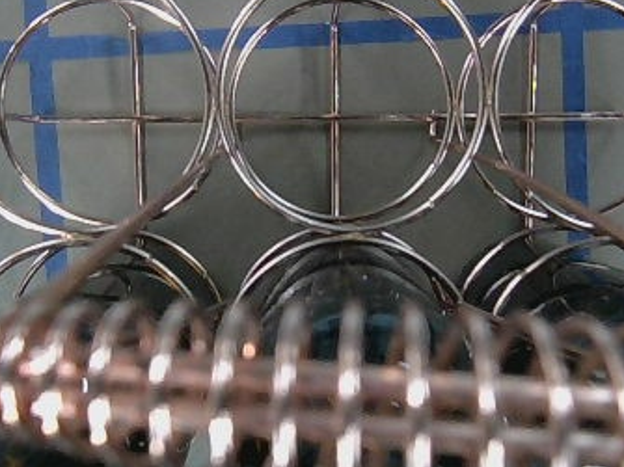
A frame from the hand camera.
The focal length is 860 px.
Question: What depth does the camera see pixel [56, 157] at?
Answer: 0.387 m

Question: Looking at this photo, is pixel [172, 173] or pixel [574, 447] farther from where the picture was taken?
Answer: pixel [172, 173]

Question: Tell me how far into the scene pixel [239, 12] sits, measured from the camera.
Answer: 0.382 m

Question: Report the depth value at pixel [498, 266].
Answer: 0.385 m

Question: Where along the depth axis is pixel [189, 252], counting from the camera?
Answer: 0.390 m

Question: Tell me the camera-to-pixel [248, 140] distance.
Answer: 0.387 m

